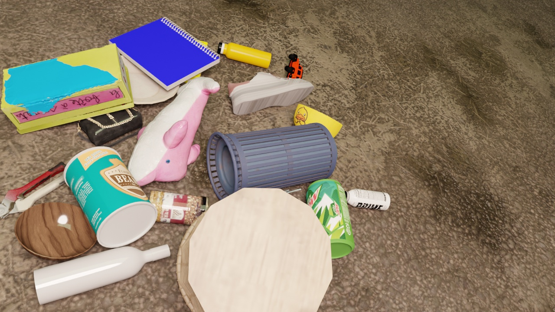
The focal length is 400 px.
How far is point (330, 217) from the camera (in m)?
0.76
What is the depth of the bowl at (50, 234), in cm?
64.0
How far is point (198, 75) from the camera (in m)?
0.98
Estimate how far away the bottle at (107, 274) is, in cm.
63.3
